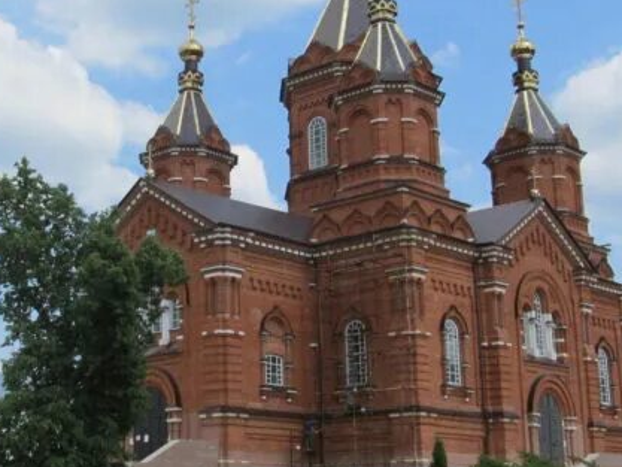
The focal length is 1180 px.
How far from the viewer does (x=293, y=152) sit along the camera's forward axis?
43025mm

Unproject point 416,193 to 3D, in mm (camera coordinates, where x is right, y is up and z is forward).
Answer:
(3272, 1256, 37135)

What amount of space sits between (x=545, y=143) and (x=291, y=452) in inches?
780

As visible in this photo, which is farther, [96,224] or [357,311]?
[357,311]

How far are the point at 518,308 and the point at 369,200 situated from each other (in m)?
6.94

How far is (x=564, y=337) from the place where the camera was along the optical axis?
42.9 meters

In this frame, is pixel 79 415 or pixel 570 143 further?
pixel 570 143

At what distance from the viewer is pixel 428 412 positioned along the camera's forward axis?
115 ft

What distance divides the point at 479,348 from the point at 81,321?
14813 millimetres

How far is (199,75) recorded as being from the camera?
1858 inches

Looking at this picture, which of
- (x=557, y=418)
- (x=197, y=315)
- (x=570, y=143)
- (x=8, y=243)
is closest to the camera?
(x=8, y=243)

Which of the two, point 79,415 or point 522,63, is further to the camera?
point 522,63

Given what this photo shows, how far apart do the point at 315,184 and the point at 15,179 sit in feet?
46.1

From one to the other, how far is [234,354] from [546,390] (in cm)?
1228

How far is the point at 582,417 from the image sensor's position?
141ft

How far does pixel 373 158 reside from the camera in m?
37.7

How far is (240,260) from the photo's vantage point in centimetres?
3532

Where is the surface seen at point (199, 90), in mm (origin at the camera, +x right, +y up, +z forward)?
(-4469, 5729, 47080)

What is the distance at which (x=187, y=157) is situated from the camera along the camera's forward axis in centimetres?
4549

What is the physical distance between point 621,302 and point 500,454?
13.7 metres

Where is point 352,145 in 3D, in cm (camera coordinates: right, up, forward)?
(134, 285, 3854)

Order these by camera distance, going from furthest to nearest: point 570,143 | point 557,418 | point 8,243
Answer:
1. point 570,143
2. point 557,418
3. point 8,243

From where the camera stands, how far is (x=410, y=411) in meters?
35.0
